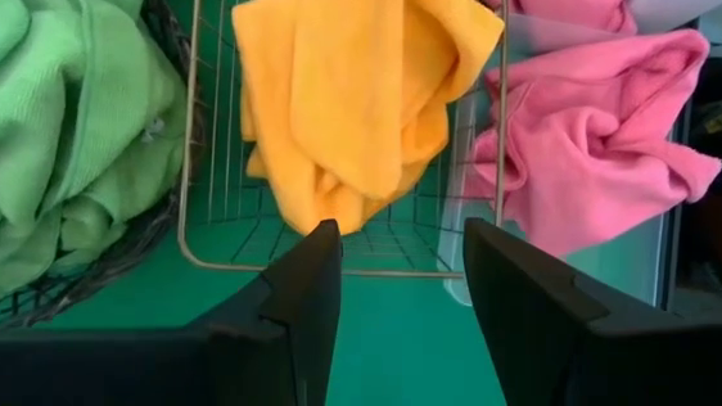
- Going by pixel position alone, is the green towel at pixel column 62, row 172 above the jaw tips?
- yes
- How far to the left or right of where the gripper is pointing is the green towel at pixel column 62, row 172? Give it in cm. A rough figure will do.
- 20 centimetres left
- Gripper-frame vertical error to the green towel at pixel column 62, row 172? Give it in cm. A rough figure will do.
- 4 centimetres down
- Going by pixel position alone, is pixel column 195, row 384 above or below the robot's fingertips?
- below
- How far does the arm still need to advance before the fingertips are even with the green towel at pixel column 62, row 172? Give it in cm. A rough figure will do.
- 15 centimetres
